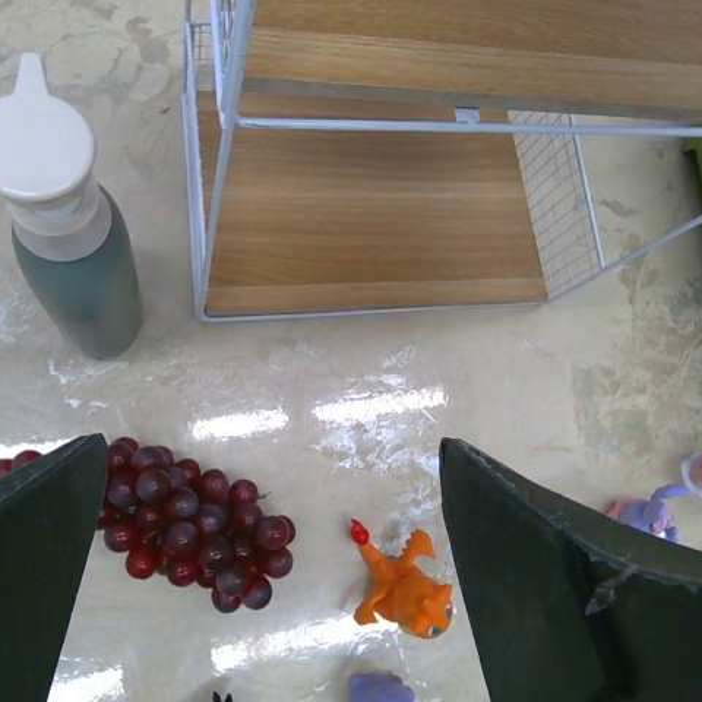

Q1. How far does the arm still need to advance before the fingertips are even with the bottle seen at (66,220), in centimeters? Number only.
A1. 14

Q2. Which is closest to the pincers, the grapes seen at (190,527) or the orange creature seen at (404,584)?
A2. grapes

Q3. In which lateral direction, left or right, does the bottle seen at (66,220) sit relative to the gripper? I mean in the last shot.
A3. left

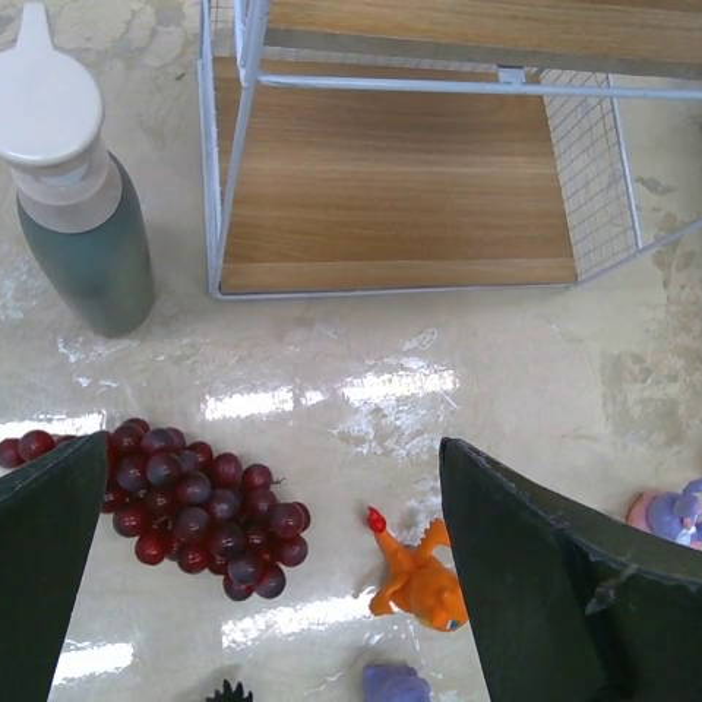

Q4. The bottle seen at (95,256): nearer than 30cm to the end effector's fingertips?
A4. Yes

